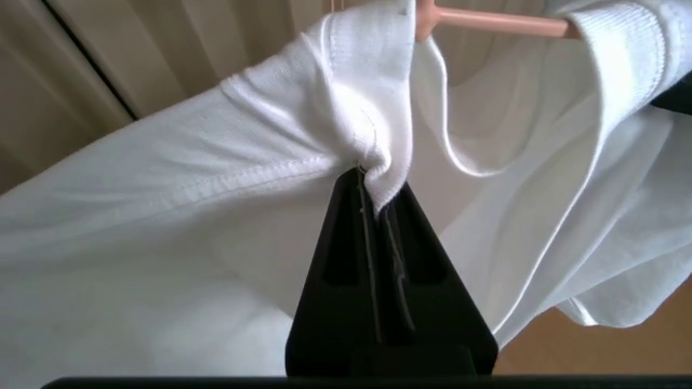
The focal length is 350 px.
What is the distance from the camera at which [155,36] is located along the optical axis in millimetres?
679

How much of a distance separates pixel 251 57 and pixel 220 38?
0.084 m

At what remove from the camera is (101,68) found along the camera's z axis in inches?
26.78

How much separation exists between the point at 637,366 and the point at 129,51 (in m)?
1.644

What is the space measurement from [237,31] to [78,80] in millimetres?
322

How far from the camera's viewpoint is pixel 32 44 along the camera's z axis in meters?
0.609

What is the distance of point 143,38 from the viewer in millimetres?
669

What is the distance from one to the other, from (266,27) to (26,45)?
0.429 metres

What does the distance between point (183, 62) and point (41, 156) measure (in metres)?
0.366

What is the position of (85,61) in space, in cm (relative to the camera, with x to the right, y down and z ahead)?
(-48.2, -25.1, 65.9)

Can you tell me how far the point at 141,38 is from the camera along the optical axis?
26.26 inches

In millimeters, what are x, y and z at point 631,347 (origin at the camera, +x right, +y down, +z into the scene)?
(940, 497, 1130)

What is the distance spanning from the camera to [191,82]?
0.783 meters

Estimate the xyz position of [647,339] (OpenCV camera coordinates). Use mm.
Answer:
(992, 474, 1134)

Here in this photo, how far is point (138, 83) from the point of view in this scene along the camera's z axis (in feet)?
2.402

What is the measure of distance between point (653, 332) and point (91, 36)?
1.730m

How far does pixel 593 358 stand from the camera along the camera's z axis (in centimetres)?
113.4

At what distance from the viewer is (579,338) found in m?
1.170
